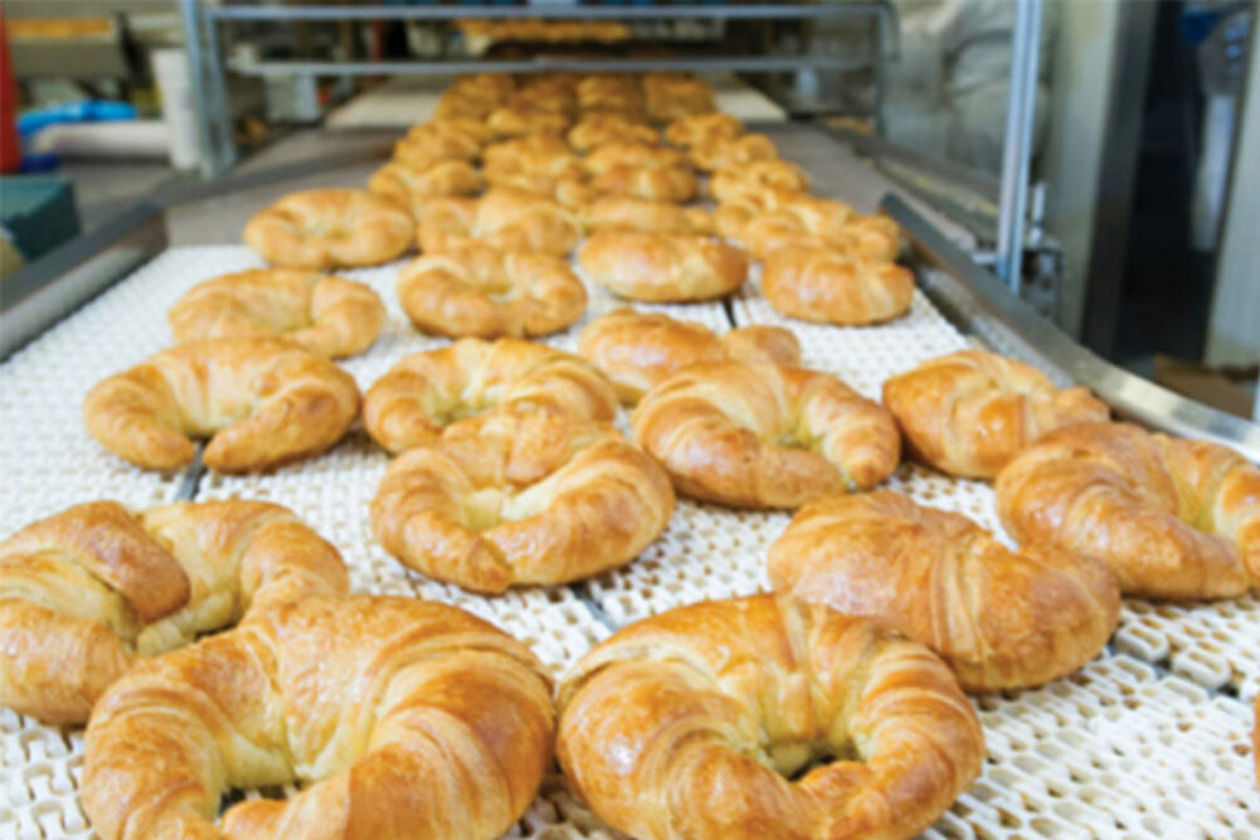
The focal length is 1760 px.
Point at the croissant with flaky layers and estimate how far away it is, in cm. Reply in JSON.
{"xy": [949, 587], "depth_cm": 56.9}
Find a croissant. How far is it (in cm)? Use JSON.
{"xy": [324, 728], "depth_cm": 51.9}
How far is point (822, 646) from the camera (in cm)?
53.3
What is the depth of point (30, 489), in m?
0.700
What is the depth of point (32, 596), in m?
0.565
